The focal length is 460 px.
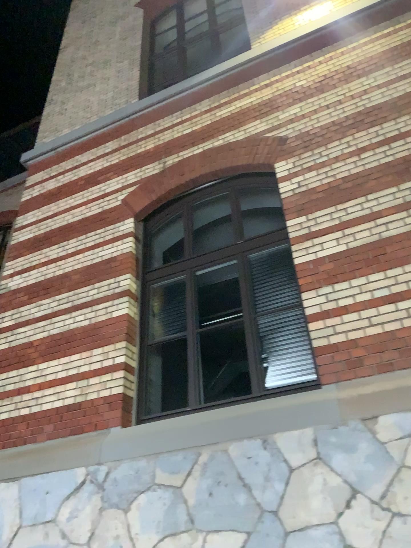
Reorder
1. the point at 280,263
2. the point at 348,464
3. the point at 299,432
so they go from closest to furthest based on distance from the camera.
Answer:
the point at 348,464
the point at 299,432
the point at 280,263

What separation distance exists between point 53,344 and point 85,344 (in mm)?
435

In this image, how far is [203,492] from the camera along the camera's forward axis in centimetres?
311

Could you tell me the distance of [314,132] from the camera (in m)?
4.64

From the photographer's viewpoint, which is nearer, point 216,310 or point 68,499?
point 68,499

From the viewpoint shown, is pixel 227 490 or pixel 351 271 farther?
pixel 351 271

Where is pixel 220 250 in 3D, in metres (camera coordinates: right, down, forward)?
(0.16, -0.19, 4.70)

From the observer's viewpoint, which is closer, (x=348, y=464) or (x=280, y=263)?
(x=348, y=464)

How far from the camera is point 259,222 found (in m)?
4.67

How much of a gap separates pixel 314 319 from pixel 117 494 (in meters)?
1.98

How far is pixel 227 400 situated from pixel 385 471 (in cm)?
143

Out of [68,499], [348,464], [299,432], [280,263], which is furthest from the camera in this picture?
[280,263]

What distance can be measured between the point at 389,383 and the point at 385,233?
1.28 meters

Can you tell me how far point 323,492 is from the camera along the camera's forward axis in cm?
280

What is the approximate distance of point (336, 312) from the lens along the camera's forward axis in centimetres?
351

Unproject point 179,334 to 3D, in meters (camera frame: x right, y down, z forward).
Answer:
(-0.24, 0.63, 4.41)

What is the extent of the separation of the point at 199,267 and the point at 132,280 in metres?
0.70

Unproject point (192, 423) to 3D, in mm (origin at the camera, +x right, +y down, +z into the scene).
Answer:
(-89, 1155, 3383)

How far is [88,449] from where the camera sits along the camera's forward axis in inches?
145

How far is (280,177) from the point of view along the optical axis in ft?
14.9

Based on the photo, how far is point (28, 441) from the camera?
4113 millimetres

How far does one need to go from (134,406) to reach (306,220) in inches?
97.7

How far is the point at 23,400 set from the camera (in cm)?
437
